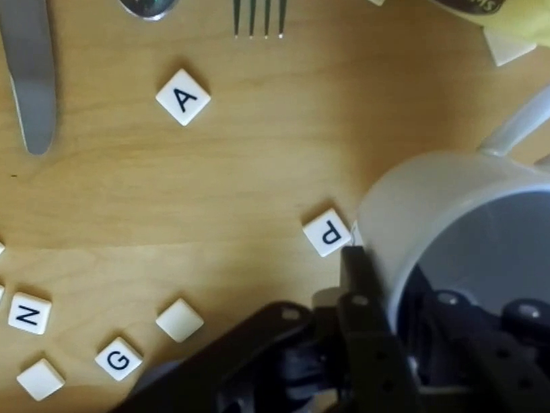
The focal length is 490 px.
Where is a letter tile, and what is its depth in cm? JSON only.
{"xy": [326, 233], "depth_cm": 24.6}
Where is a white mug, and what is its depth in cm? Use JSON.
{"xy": [535, 250], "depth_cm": 19.1}
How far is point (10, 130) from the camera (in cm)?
23.6
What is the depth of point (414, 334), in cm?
13.7
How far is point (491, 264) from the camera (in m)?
0.204
